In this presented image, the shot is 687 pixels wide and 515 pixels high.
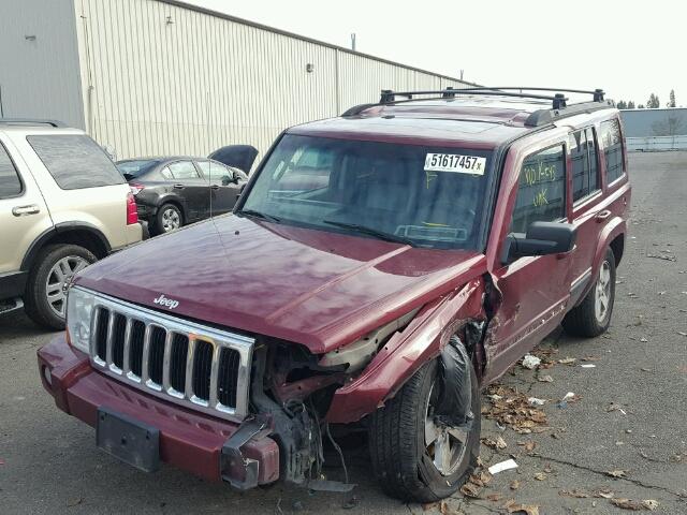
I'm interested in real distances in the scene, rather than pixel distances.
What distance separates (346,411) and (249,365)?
44cm

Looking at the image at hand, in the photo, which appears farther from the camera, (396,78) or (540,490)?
(396,78)

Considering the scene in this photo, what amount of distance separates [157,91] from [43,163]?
14.1 meters

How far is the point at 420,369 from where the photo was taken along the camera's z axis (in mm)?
3127

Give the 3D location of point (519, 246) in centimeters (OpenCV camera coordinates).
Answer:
(97, -6, 376)

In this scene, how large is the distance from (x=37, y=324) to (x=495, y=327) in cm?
438

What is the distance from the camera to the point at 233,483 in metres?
2.70

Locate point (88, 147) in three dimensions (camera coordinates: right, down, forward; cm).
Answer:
(-254, -110, 679)

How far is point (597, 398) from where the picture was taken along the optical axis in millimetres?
4824

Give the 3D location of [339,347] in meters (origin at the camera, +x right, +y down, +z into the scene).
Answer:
(-0.02, 0.36, 2.76)

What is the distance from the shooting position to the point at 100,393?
316cm

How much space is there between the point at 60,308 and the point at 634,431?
4.91m

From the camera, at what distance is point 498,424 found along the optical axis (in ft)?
14.3

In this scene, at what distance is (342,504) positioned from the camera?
335cm

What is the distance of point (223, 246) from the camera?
368cm

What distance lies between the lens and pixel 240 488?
268cm

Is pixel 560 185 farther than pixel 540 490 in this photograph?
Yes

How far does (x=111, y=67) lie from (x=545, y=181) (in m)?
16.0

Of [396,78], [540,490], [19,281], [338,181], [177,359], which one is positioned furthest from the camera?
[396,78]

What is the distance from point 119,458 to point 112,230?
4066mm

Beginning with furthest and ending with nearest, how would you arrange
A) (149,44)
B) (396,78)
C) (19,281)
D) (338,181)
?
1. (396,78)
2. (149,44)
3. (19,281)
4. (338,181)

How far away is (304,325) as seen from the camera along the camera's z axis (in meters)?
2.75

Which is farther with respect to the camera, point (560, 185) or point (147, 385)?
point (560, 185)
